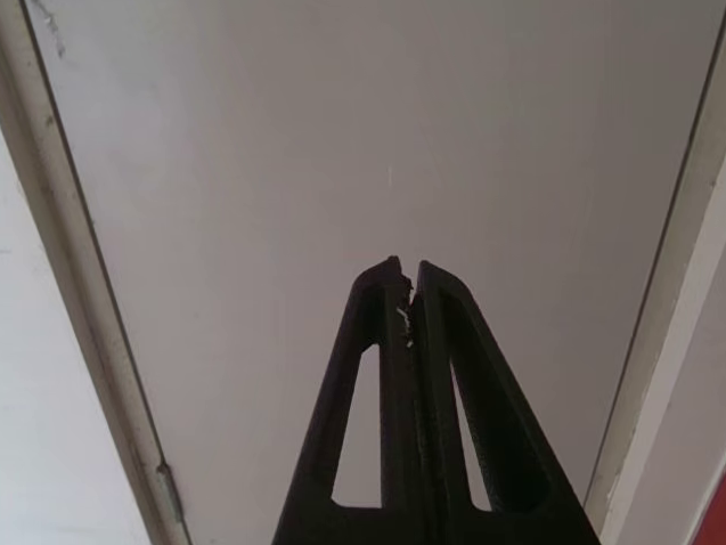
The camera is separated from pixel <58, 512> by 849 mm.
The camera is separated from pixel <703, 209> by 651 mm.
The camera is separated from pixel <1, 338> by 681 mm.
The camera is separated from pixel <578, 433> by 831 mm.
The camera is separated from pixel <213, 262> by 671 mm.
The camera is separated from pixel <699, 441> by 788 mm.
